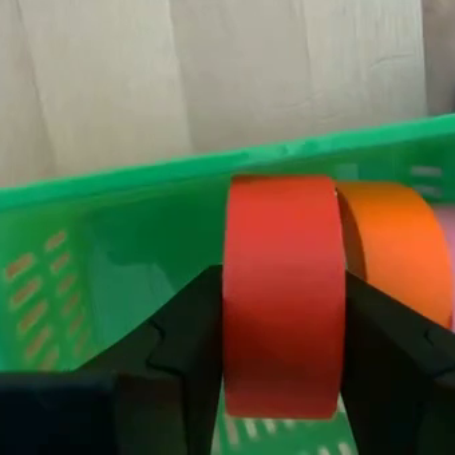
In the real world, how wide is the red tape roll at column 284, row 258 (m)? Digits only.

0.024

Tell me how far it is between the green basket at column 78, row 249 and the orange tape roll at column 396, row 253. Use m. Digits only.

0.106

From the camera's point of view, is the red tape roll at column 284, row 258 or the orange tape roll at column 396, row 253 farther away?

orange tape roll

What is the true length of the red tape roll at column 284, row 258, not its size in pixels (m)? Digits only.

0.054

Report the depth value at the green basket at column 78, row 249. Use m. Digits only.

0.153

